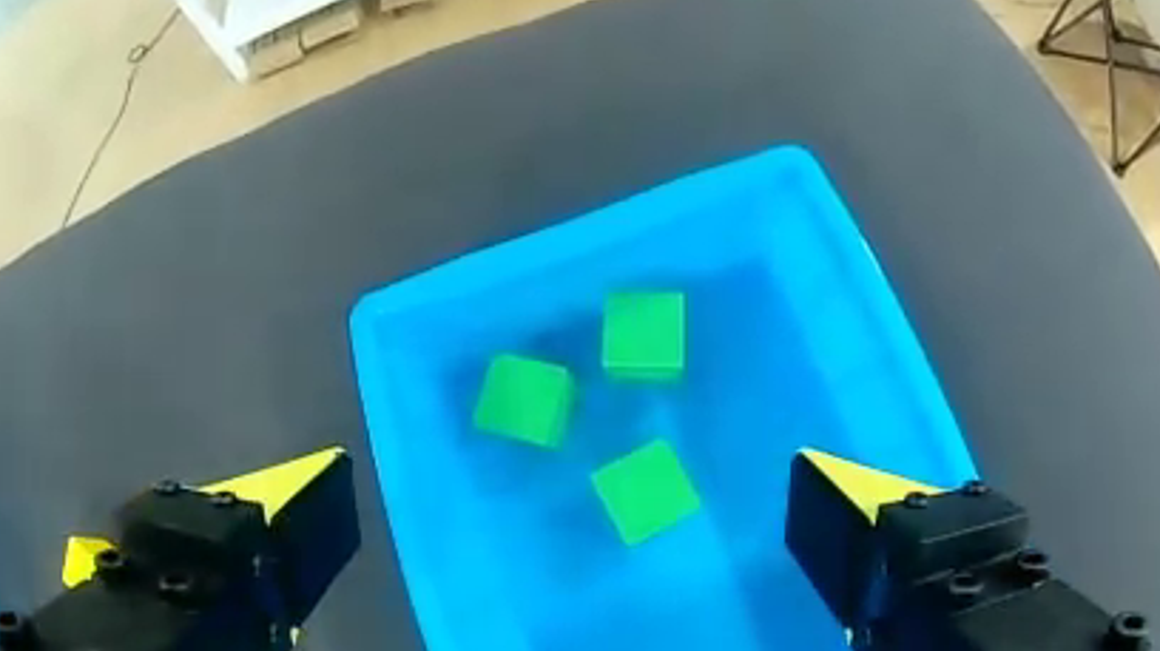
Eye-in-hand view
the small green cube at column 527, row 396 broader than 0.7 inches
Answer in JSON. Answer: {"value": true}
From where this photo was taken, how far away is the small green cube at column 527, row 396? [inches] Round it. Answer in JSON. Answer: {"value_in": 8}
